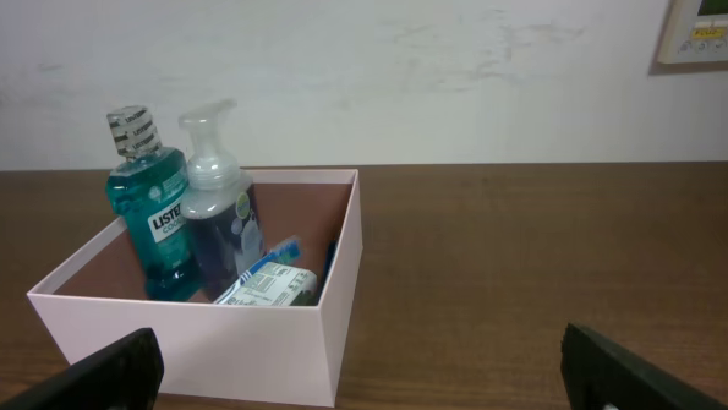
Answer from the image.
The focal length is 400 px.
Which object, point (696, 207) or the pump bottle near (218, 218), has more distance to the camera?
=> point (696, 207)
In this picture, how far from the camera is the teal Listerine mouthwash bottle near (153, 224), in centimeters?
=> 31.7 cm
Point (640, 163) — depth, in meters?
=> 0.596 m
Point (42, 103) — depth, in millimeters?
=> 630 mm
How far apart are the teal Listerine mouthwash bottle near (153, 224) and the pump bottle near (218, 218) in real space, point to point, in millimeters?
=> 52 mm
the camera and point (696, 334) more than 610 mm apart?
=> no
